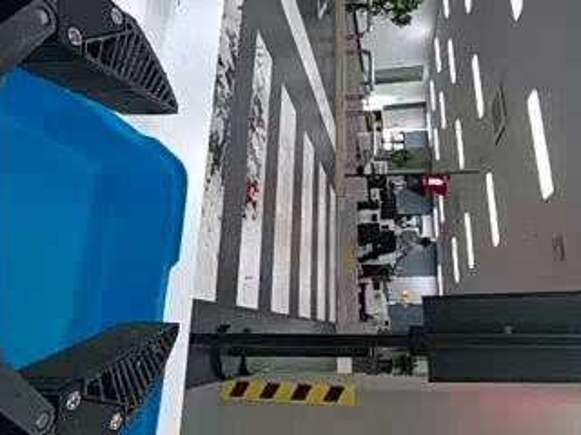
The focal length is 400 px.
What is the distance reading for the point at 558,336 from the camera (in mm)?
1356

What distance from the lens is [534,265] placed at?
3.99m

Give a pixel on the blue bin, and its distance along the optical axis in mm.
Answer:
(80, 218), 422 mm

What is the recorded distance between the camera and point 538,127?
12.899 ft

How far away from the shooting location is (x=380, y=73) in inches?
275.56

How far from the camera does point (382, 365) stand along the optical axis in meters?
5.88

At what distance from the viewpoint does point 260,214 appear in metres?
3.19

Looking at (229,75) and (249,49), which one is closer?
(229,75)

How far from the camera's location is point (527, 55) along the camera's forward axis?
4.24 metres

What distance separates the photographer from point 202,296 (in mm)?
2235

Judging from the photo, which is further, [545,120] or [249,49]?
[545,120]

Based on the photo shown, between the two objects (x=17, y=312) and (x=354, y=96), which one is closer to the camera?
(x=17, y=312)

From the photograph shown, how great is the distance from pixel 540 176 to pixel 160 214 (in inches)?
173.89

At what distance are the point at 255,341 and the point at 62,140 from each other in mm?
1344

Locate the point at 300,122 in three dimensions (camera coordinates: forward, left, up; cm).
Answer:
(451.1, -12.0, 109.2)

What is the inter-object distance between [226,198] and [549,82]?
11.439 ft

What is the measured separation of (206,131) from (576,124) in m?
3.77

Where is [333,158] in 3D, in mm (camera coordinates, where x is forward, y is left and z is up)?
(6392, -701, 962)
